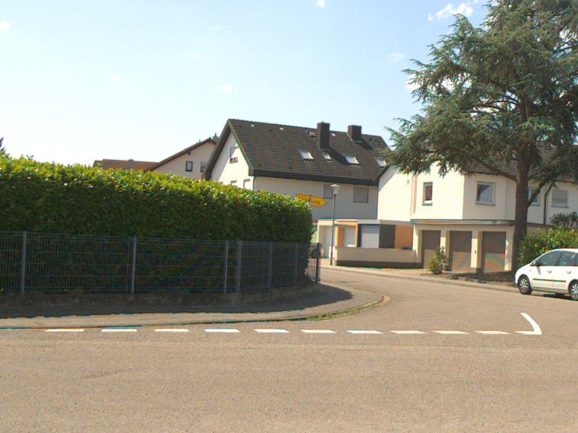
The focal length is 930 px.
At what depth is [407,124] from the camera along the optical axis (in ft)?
133

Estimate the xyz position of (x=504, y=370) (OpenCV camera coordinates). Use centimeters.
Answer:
(238, 163, 1006)

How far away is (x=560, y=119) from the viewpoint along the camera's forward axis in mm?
39793

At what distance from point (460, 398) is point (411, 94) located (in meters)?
35.4

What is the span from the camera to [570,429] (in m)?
7.32

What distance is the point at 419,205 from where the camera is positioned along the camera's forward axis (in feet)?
209

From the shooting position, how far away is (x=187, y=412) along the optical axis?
742 centimetres

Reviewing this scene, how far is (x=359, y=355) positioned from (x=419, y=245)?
42161mm

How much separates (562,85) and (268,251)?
19.2 meters

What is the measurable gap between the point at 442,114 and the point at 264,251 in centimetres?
1969

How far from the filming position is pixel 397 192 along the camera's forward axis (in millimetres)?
66523

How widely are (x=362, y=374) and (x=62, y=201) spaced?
31.3ft

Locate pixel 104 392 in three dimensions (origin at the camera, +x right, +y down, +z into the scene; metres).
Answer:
(-1.54, 1.41, 8.04)

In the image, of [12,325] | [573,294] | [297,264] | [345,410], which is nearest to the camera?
[345,410]

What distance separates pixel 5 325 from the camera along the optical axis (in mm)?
14443

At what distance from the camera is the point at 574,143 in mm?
37169

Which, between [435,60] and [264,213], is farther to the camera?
[435,60]

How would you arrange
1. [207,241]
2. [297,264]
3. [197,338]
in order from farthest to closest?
[297,264] > [207,241] > [197,338]

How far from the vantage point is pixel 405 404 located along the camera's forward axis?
8104 mm

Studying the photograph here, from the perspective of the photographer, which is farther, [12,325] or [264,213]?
[264,213]

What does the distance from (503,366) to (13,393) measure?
5323mm

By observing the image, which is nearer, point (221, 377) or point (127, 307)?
point (221, 377)

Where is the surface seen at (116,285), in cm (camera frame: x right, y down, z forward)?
(-329, 127, 1832)
